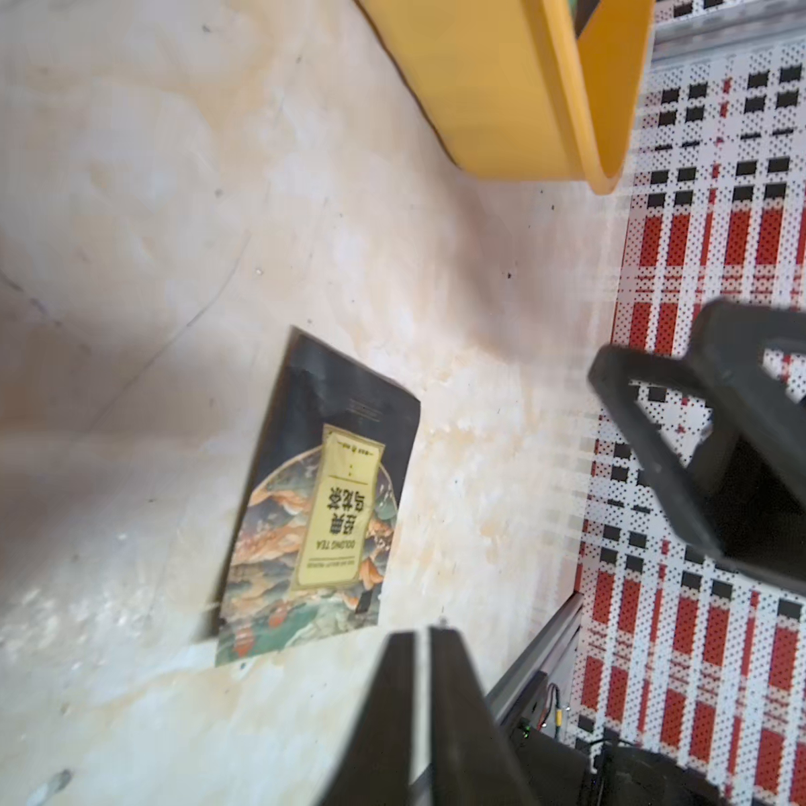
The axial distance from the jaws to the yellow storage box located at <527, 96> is 108 millimeters.
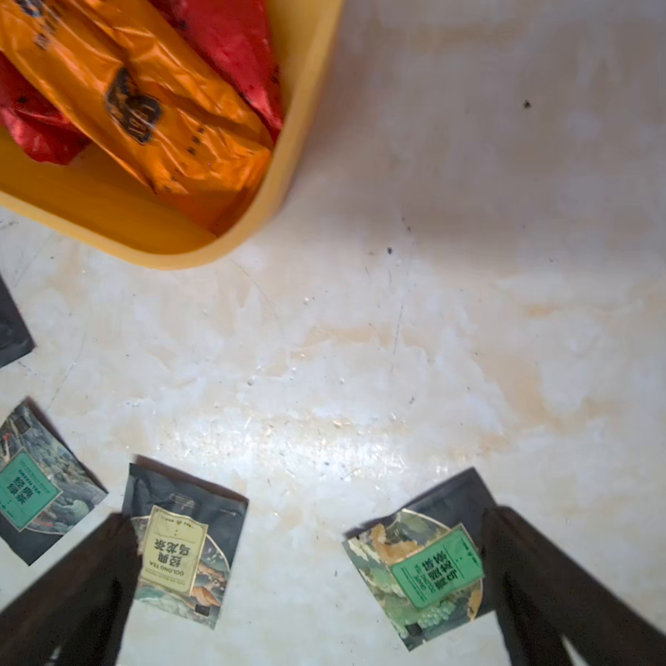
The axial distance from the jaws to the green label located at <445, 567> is 78 millimeters.
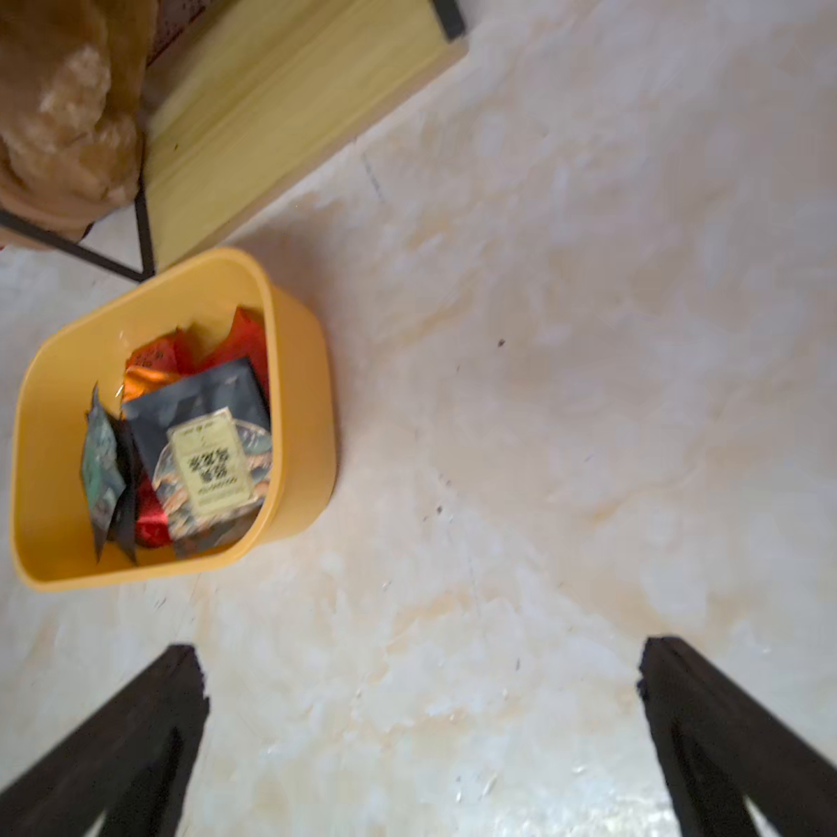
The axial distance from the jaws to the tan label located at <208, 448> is 172 millimeters.
